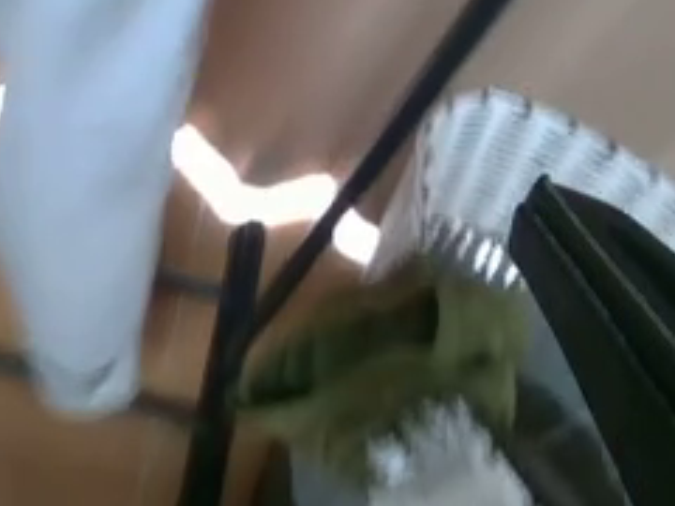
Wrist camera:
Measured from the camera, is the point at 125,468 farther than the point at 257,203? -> no
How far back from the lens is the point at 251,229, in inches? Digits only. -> 44.3
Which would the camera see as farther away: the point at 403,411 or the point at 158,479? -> point at 158,479
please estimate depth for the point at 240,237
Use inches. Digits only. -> 44.0
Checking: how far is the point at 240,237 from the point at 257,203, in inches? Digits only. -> 2.6
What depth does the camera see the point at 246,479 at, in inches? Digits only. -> 40.2
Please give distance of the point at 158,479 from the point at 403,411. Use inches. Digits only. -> 18.5
